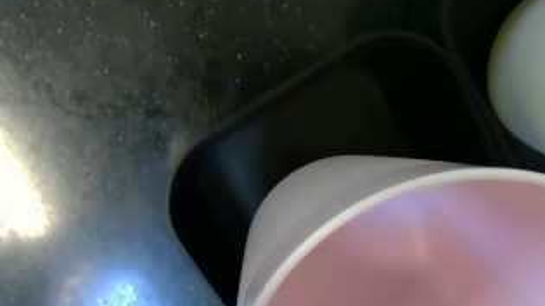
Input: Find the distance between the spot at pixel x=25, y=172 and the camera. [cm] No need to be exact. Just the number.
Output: 18
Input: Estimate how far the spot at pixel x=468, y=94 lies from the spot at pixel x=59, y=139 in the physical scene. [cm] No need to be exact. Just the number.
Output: 14
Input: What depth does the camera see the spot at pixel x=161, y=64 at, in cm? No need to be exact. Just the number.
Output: 19
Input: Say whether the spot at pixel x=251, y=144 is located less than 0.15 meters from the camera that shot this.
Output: no
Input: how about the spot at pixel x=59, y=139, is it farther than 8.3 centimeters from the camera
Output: yes
